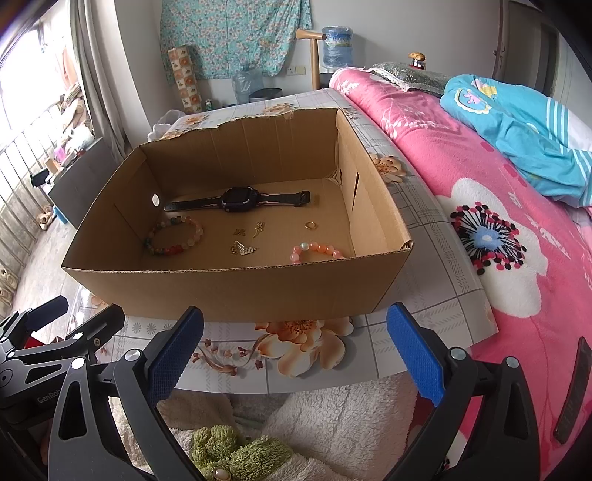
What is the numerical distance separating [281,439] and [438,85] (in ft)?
3.547

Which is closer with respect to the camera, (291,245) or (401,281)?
(401,281)

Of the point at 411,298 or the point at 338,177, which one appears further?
the point at 338,177

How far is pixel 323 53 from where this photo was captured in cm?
140.9

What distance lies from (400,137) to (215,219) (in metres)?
0.388

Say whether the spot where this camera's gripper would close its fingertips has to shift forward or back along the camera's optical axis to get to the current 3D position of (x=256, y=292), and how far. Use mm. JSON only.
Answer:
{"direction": "forward", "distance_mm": 22}

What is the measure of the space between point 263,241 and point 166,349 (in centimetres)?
20.7

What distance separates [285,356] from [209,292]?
0.097 meters

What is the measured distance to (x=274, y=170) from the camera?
32.2cm

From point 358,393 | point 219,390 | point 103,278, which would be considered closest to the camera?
point 103,278

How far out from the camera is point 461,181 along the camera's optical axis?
271mm

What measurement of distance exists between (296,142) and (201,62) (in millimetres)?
2087

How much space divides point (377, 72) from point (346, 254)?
32.03 inches

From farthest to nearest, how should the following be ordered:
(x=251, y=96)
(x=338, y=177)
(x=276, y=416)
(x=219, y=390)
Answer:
(x=251, y=96) → (x=338, y=177) → (x=276, y=416) → (x=219, y=390)

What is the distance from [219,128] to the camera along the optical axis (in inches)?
10.36

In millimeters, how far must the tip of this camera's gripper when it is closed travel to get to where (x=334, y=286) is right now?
34

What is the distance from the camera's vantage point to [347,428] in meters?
0.175

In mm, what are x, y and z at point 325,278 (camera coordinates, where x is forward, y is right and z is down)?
(139, 20, 21)

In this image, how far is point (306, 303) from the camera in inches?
6.78

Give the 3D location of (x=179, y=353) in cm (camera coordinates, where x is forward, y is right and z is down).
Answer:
(7.9, -4.8, 4.6)

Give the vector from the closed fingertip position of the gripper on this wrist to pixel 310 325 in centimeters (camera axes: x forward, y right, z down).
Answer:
(8.1, 1.6, 4.1)

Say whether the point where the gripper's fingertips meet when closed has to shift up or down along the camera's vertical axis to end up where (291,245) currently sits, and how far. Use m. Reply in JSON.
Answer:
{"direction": "up", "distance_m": 0.036}

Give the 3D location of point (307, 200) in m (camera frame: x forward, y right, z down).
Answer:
(0.300, 0.019, -0.060)

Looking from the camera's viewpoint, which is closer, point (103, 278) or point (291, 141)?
point (103, 278)

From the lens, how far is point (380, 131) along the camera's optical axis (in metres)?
0.407

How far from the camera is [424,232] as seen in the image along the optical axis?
241 mm

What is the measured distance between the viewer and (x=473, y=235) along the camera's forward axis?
22.8 cm
